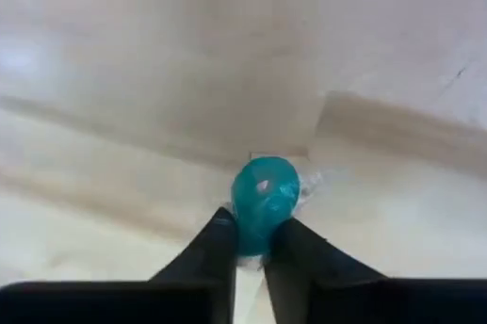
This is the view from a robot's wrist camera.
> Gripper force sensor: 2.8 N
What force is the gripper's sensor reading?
2.8 N
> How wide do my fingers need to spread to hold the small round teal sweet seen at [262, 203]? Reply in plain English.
My estimate is 0.8 inches.
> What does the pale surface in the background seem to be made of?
Possibly light wood
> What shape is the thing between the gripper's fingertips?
It is a rounded, roughly oval shape.
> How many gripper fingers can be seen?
Two gripper fingers can be seen.
